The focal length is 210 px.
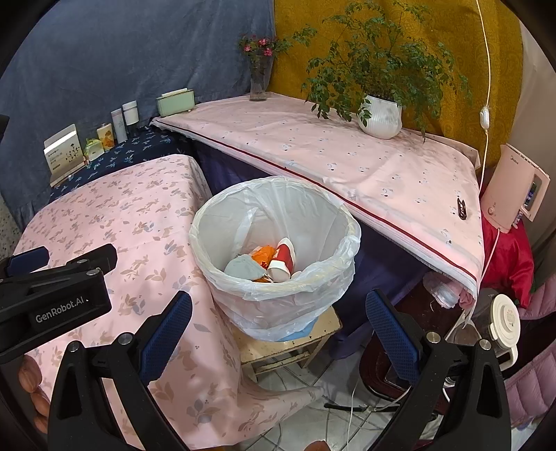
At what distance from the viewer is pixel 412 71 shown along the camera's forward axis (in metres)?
0.467

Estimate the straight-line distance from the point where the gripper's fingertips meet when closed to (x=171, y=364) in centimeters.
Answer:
15.9

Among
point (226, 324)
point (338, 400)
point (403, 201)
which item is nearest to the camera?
point (226, 324)

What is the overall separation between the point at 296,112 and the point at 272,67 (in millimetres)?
539

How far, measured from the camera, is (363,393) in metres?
0.678

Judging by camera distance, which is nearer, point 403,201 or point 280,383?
point 403,201

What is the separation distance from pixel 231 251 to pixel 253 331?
0.193m

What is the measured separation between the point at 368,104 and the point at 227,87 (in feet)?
3.051

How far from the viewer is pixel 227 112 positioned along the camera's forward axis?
0.810 metres

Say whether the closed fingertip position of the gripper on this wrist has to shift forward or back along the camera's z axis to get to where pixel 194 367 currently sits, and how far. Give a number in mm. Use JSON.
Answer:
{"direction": "forward", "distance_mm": 47}

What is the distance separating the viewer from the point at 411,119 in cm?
66.9

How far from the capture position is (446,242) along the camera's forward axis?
255 mm

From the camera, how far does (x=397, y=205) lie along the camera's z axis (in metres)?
0.318

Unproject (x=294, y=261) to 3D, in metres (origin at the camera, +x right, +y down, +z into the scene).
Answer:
(0.033, 0.063, 0.478)

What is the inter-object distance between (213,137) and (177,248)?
1.304 feet

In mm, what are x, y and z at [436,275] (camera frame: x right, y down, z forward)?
(288, 78, 312)

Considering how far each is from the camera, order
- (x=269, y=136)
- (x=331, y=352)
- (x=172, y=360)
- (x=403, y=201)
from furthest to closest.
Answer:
(x=331, y=352)
(x=269, y=136)
(x=403, y=201)
(x=172, y=360)

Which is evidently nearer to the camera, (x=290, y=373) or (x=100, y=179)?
(x=100, y=179)

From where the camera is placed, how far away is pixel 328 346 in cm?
83.4

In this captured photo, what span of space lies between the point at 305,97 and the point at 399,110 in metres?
0.671

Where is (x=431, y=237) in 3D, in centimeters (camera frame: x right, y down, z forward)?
(22.7, 0.6, 26.6)

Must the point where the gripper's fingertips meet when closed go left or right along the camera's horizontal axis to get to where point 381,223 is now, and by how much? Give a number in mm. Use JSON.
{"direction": "right", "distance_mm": 159}

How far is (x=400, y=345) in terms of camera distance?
0.068 meters

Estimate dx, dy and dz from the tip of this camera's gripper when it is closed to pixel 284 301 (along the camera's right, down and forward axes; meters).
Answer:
(0.005, 0.045, 0.116)

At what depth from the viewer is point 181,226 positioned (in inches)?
12.68

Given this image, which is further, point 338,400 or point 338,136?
point 338,400

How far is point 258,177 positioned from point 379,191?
0.478m
